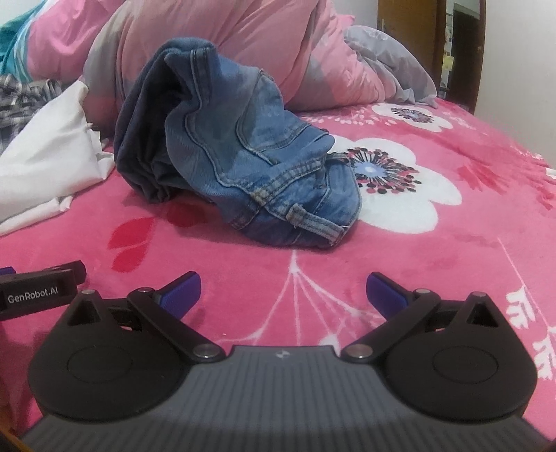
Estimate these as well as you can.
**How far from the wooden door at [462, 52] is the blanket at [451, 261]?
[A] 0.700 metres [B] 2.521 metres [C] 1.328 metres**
B

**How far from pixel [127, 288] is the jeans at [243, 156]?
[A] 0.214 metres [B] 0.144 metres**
B

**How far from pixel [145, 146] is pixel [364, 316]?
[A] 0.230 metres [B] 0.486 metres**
A

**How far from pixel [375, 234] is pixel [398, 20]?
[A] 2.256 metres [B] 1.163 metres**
A

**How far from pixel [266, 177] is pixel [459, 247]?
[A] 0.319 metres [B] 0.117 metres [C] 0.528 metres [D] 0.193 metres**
D

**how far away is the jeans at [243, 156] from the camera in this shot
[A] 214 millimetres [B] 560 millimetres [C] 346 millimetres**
A

